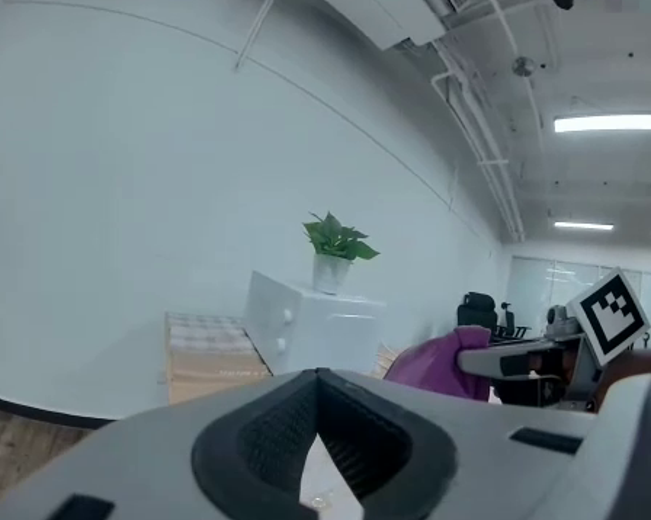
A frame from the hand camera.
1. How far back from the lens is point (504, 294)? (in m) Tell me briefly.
Measured from the camera, point (504, 294) is 4.771 metres away.
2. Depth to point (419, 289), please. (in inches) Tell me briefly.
In this image, the depth of point (419, 289) is roughly 88.7 inches.
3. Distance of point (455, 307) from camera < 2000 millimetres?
no
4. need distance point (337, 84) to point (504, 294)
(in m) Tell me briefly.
The actual distance between point (337, 84) and point (504, 294) is close to 6.042 metres.
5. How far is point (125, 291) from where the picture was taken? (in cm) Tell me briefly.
Along the camera's viewing axis, point (125, 291) is 74.8 centimetres out.
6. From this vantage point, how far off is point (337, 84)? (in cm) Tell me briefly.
The distance between the lens and point (337, 84) is 134.7 centimetres.
